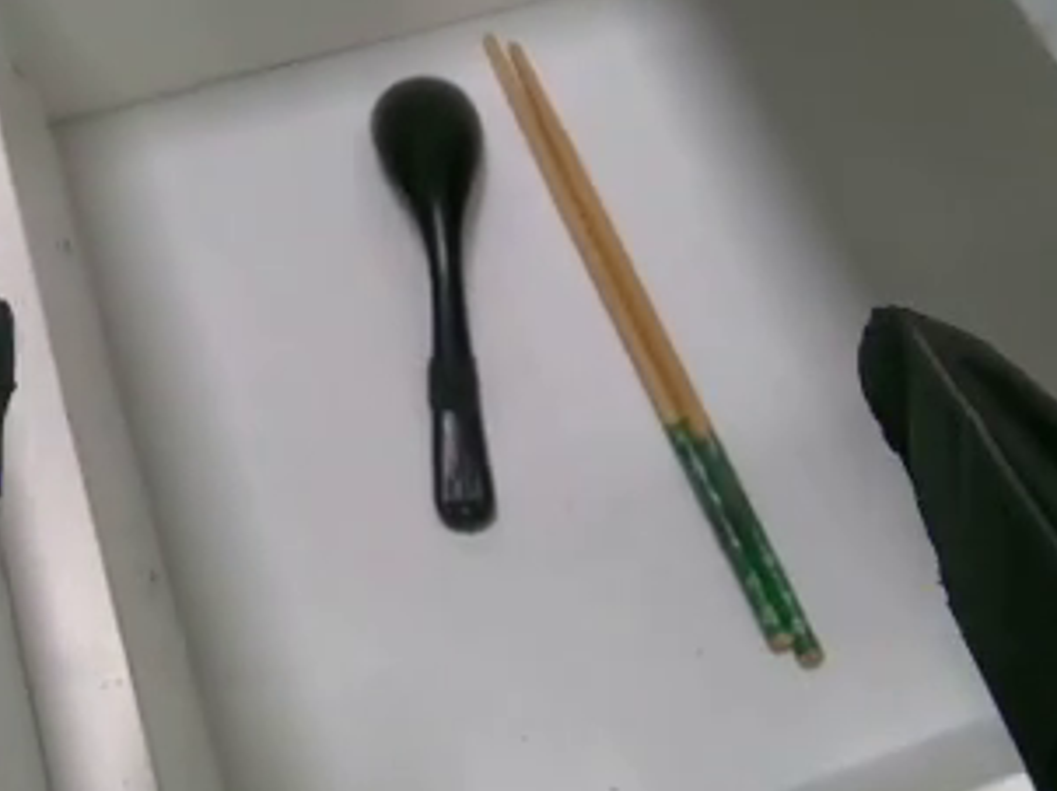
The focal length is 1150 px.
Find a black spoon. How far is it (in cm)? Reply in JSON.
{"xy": [456, 421], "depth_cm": 36.1}
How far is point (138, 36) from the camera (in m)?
0.390
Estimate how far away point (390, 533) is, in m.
0.354
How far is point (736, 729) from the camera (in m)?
0.328
